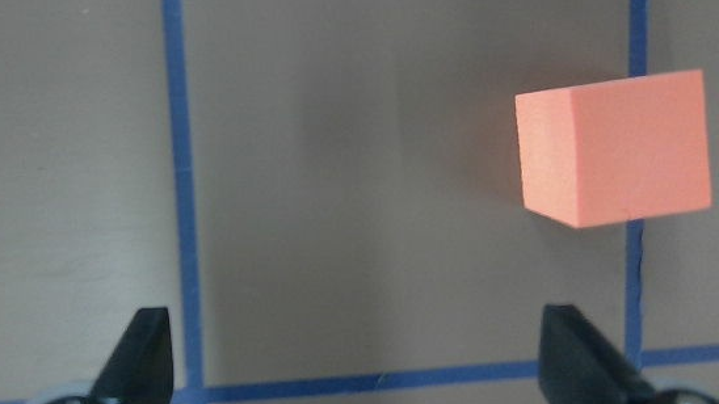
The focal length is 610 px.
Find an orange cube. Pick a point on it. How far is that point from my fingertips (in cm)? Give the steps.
Where the fingertips would meet: at (354, 324), depth ≈ 15.9 cm
Orange cube: at (612, 150), depth ≈ 26.7 cm
Forward = object depth − fingertip depth = 26.7 − 15.9 = 10.8 cm
Right of the fingertips ≈ 12.0 cm
Down from the fingertips ≈ -5.0 cm
Distance = √(forward² + right² + down²) = √(10.8² + 12.0² + (-5.0)²) = 16.9 cm
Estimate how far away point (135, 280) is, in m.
0.325
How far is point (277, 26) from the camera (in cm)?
31.5
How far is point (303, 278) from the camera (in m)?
0.329
